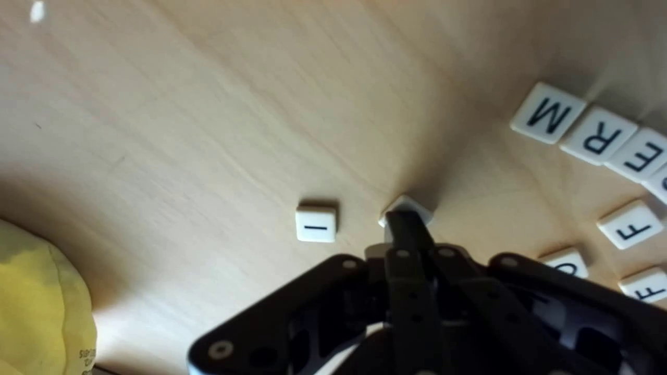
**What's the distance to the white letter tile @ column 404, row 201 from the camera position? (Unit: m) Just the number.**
0.164

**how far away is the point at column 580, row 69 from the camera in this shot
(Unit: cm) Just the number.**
13.0

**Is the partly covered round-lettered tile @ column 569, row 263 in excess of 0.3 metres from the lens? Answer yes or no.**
no

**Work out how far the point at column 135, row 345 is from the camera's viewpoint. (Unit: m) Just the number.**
0.264

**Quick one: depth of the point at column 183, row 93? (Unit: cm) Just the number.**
15.0

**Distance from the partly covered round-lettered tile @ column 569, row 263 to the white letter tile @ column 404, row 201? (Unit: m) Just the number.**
0.083

